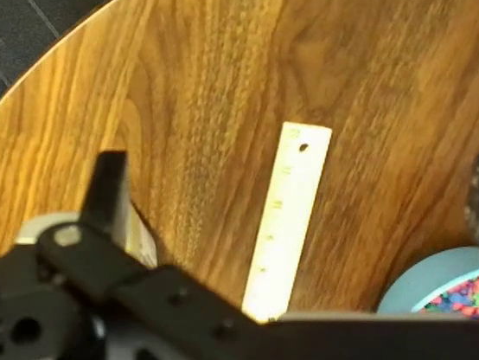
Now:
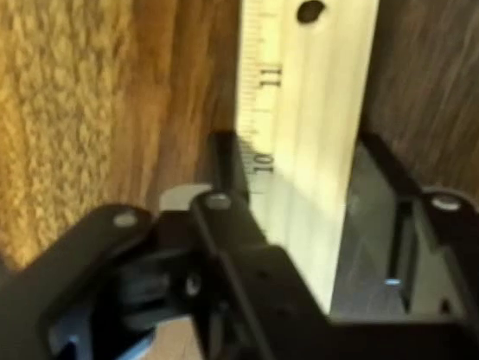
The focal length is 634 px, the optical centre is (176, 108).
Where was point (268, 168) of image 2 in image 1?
[278, 205]
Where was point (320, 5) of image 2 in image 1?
[307, 145]
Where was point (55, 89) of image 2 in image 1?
[200, 165]
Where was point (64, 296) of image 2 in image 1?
on the gripper
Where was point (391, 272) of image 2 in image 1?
on the gripper
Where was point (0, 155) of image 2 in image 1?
[171, 190]
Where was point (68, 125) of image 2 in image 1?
[201, 180]
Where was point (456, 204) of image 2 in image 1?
on the gripper
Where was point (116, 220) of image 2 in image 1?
on the gripper
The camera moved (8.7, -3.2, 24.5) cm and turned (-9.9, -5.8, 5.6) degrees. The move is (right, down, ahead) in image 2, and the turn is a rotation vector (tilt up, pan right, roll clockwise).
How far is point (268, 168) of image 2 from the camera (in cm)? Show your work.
Same point in image 1: (278, 205)
Lens distortion: small
Corrected for the turn = (278, 205) rotated by (9.9, 5.8, -5.6) degrees = (348, 82)
Shift in y = 82 − 168 = -86 px
Pixels from centre = 82 − 108 = -26 px
Depth = (focal length × move down − pixels from centre × move ahead) ÷ shift = (634 × (-3.2) − (-26) × 24.5) ÷ (-86) = (-2028.8 − (-637)) ÷ (-86) = -1391.8 ÷ (-86) = 16.2 cm
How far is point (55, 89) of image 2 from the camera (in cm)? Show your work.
Same point in image 1: (200, 165)
Lens distortion: small
Corrected for the turn = (200, 165) rotated by (9.9, 5.8, -5.6) degrees = (265, 49)
Shift in x = 265 − 55 = 210 px
Pixels from centre = 265 − 176 = 89 px
Depth = (focal length × move right − pixels from centre × move ahead) ÷ shift = (634 × 8.7 − 89 × 24.5) ÷ 210 = (5515.8 − 2180.5) ÷ 210 = 3335.3 ÷ 210 = 15.9 cm
